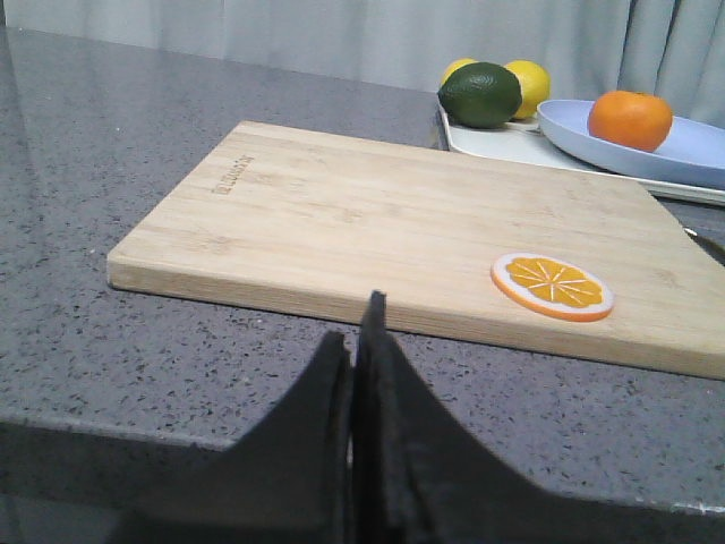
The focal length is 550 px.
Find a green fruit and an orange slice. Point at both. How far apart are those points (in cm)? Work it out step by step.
Green fruit: at (479, 95), depth ≈ 56.5 cm
Orange slice: at (549, 286), depth ≈ 27.1 cm
Gap in the image plane ≈ 17.4 cm
Depth gap = 56.5 - 27.1 = 29.4 cm
Straight-line distance = √(gap in the image plane² + depth gap²) = √(17.4² + 29.4²) = 34.2 cm
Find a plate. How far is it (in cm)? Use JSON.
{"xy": [696, 144], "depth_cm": 61.4}
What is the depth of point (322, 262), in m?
0.270
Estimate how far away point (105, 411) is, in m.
0.192
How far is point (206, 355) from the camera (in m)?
0.224
